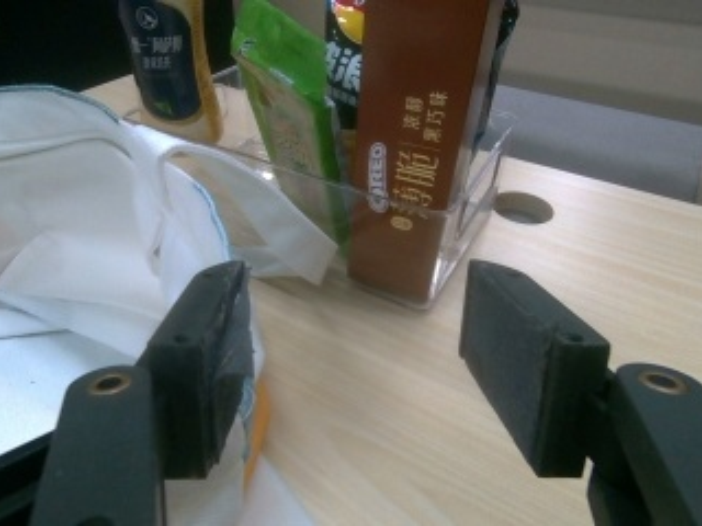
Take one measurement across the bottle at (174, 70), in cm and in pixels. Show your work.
True size: about 4.8 cm
Edges: (135, 76), (207, 65)
Apparent size = sqrt((207 - 135)^2 + (76 - 65)^2) = 73 px
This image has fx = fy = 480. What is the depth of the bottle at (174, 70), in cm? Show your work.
Depth = focal length * true size / apparent size = 480 * 4.8 / 73 = 31.6 cm
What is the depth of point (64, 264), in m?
0.316
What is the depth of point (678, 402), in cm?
6.2
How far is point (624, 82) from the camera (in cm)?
127.7
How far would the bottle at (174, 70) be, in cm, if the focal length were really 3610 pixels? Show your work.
Depth = focal length * true size / apparent size = 3610 * 4.8 / 73 = 237.4 cm
